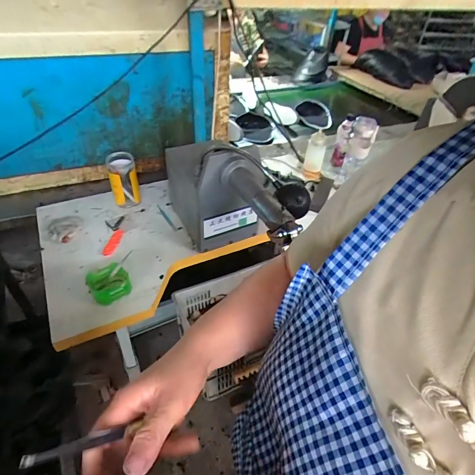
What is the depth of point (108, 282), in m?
0.803
